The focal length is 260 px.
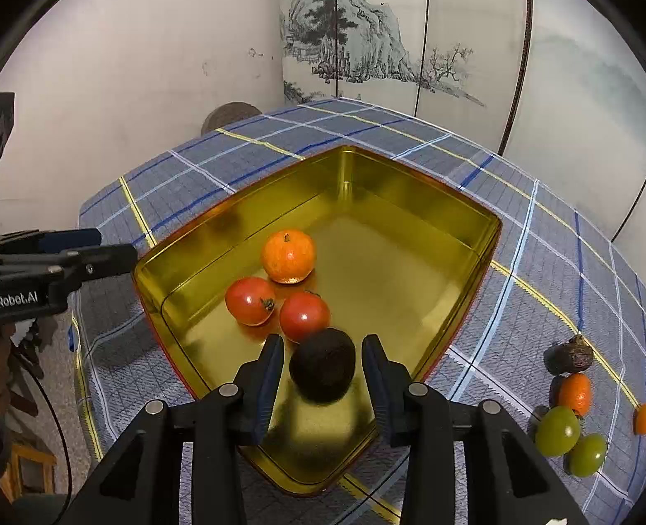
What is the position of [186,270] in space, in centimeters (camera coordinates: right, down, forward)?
(-10.9, 0.6, 18.3)

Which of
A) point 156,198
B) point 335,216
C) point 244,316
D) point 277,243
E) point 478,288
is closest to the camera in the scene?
point 478,288

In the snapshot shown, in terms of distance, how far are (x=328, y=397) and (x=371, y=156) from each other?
0.22 m

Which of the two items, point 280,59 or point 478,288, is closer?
point 478,288

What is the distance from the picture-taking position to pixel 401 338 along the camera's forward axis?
16.0 cm

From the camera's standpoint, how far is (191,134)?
1293mm

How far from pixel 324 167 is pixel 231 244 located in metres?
0.12

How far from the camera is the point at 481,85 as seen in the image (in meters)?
0.58

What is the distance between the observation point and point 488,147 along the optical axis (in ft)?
2.19

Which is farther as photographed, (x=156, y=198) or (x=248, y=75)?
(x=248, y=75)

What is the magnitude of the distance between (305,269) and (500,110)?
33.61 inches

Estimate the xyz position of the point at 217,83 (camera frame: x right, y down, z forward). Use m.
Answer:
(-0.648, -1.129, 1.198)

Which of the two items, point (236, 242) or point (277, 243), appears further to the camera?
point (236, 242)

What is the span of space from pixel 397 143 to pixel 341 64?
3.592 ft

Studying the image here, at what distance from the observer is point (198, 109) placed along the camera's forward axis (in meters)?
1.22

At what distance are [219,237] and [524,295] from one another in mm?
276

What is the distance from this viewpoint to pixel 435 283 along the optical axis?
7.47 inches

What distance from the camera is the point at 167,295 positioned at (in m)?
0.17

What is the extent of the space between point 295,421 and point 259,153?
34.5cm

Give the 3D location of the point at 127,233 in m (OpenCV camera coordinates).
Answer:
(-0.234, -0.039, 0.238)

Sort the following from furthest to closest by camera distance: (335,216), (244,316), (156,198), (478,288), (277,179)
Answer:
(156,198) → (335,216) → (277,179) → (244,316) → (478,288)

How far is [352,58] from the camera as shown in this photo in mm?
988

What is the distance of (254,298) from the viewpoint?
0.15 metres
